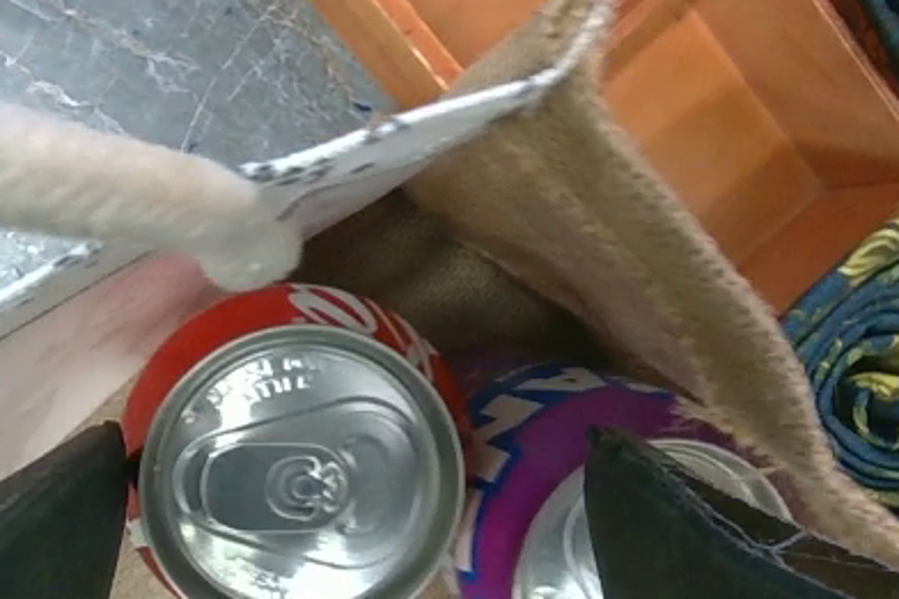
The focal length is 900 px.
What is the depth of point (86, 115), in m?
0.246
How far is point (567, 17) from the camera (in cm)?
9.9
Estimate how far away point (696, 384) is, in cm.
14.1
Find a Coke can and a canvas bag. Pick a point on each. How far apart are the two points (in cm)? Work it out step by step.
Coke can: at (296, 421), depth: about 14.3 cm
Canvas bag: at (551, 196), depth: about 13.1 cm
Offset in the image plane: about 5.1 cm
Depth offset = 14.3 - 13.1 = 1.2 cm
Distance = sqrt(offset in the image plane^2 + depth offset^2) = sqrt(5.1^2 + 1.2^2) = 5.2 cm
